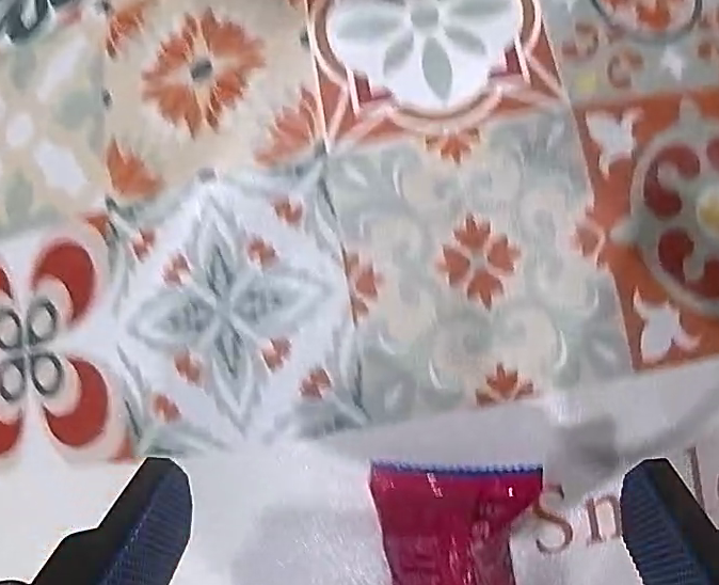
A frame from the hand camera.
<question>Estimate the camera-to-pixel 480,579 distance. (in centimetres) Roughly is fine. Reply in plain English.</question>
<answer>In this image, the depth of pixel 480,579 is roughly 19 centimetres.</answer>
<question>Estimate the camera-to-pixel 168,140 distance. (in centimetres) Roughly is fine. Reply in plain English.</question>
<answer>In this image, the depth of pixel 168,140 is roughly 25 centimetres.</answer>
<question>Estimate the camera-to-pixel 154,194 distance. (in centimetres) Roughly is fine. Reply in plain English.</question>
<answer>In this image, the depth of pixel 154,194 is roughly 25 centimetres.</answer>
